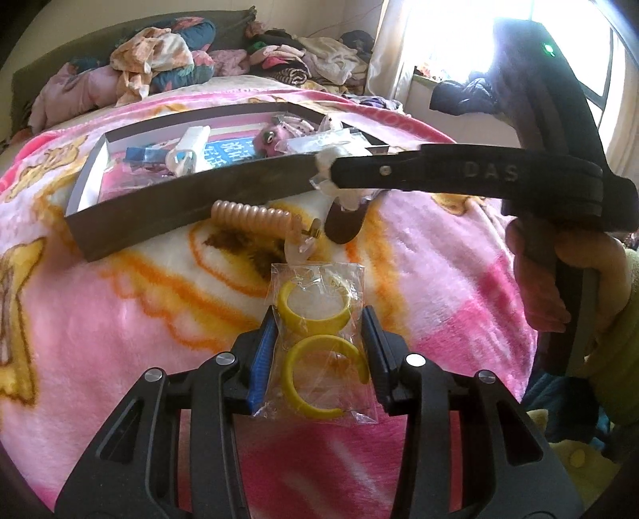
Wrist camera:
| camera depth of point (x=427, y=201) | 24.0 centimetres |
| distance camera to point (x=118, y=200) | 11.1 centimetres |
| larger camera distance point (x=159, y=120) or point (x=469, y=92) | point (x=469, y=92) |
